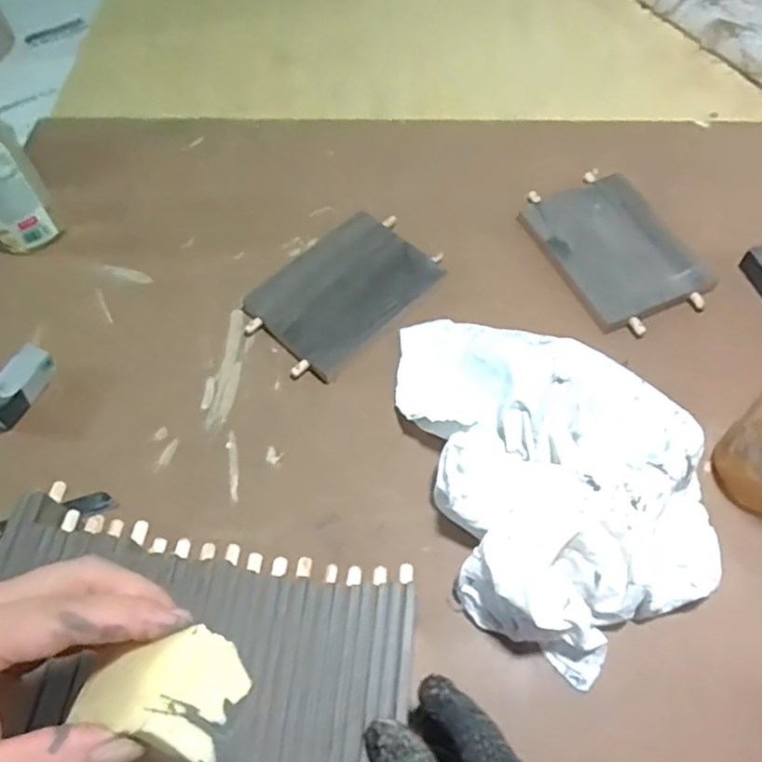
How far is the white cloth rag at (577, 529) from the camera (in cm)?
49.9
